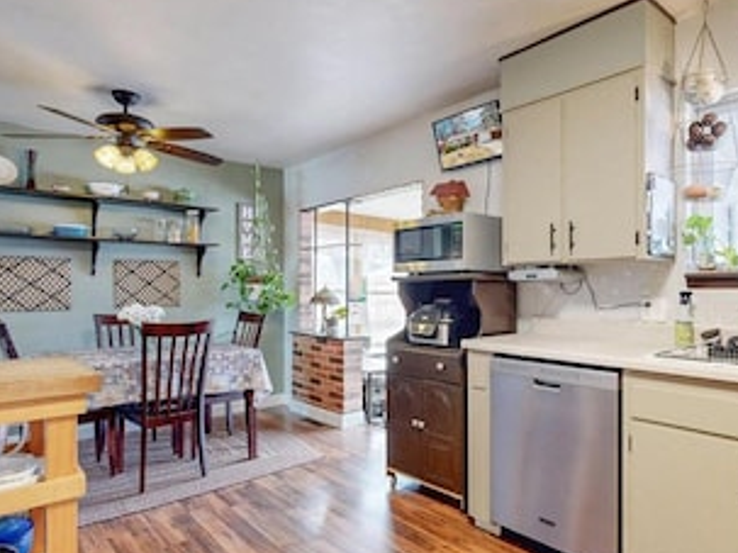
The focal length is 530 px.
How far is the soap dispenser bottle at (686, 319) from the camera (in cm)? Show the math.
Edge pixels: (683, 289), (685, 350)
Real size ≈ 27.6 cm
Size in pixels = sqrt((685 - 683)^2 + (350 - 289)^2) = 61 px
Depth = focal length * real size / size in pixels = 530 * 27.6 / 61 = 239.8 cm
